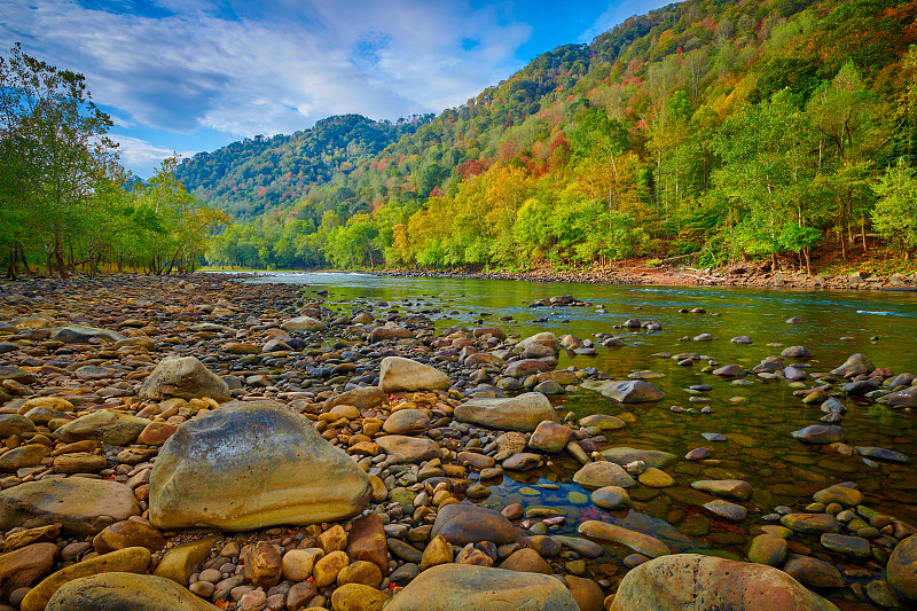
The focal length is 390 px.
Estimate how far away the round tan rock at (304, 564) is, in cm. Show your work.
Edges: (284, 555), (324, 554)
Actual size ≈ 23.7 cm
Size in the image = √((324 - 284)² + (555 - 554)²) = 40 px
Depth = focal length × actual size / size in the image = 390 × 23.7 / 40 = 231.1 cm
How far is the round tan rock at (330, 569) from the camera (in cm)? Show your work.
Edges: (344, 551), (316, 586)
Actual size ≈ 25.7 cm
Size in the image = √((344 - 316)² + (586 - 551)²) = 45 px
Depth = focal length × actual size / size in the image = 390 × 25.7 / 45 = 222.7 cm
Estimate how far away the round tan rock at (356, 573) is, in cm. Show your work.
Edges: (337, 577), (382, 577)
Actual size ≈ 26.2 cm
Size in the image = 382 - 337 = 45 px
Depth = focal length × actual size / size in the image = 390 × 26.2 / 45 = 227.1 cm
